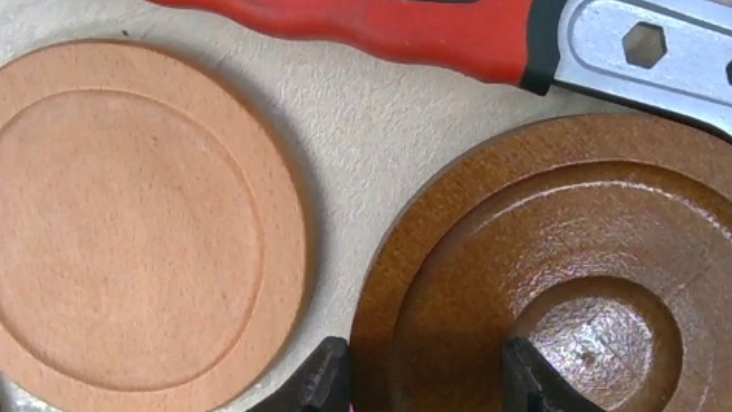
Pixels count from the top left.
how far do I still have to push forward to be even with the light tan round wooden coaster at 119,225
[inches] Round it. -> 1 in
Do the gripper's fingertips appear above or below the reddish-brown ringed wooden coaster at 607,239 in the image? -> below
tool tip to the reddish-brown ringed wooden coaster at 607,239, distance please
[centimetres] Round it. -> 5 cm
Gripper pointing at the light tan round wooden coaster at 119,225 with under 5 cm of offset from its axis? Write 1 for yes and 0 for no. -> 0
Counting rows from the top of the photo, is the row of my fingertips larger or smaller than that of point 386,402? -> smaller
